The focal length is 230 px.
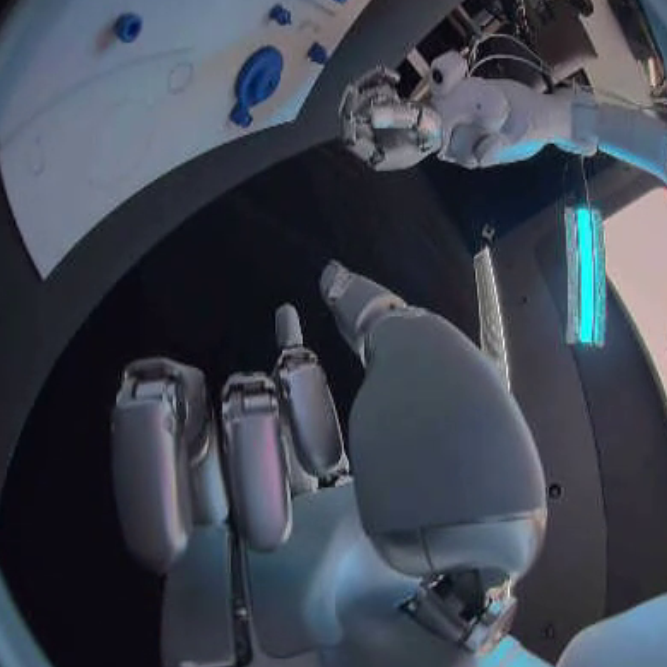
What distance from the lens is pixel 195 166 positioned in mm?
236

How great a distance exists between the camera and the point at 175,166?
18.9cm

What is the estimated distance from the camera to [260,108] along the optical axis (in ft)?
0.799

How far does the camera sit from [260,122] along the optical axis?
0.881 ft

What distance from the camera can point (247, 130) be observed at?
0.257 metres

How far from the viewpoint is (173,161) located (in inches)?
7.18
